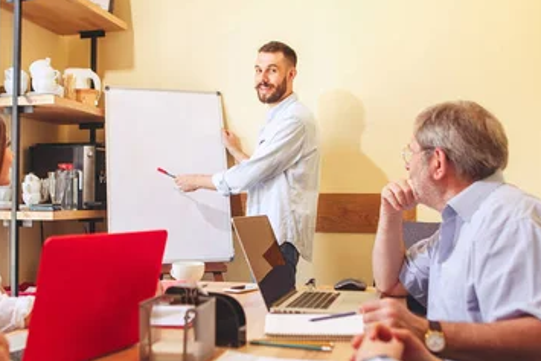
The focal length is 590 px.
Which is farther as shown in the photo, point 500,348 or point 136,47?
point 136,47

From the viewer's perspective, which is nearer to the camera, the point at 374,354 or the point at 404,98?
the point at 374,354

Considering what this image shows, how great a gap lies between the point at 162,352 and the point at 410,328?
0.43 meters

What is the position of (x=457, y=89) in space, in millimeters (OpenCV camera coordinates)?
(963, -471, 3110)

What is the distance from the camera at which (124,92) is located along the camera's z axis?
313 centimetres

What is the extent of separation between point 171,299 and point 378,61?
2411mm

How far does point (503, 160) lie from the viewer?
4.73 ft

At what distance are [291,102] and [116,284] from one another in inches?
77.7

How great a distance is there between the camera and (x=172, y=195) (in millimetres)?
3121

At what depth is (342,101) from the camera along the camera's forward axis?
3.23m

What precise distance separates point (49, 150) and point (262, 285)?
6.57 ft

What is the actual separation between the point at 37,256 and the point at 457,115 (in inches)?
100

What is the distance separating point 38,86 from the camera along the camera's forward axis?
2818 mm

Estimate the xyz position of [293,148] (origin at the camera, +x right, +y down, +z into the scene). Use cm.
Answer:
(11, -15, 280)

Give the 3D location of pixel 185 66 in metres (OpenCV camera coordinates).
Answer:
(-0.50, -0.67, 3.44)

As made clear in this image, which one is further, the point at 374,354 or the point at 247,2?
the point at 247,2

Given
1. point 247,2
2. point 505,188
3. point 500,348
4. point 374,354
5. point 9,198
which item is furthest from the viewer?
point 247,2

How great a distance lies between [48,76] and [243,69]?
1081 millimetres

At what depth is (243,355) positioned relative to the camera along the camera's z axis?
107 cm

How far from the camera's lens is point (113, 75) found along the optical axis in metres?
3.54

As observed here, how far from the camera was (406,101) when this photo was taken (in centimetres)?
316

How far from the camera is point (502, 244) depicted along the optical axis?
1.20 metres

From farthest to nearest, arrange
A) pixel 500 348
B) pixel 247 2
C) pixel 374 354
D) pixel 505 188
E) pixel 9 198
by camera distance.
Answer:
pixel 247 2 → pixel 9 198 → pixel 505 188 → pixel 500 348 → pixel 374 354
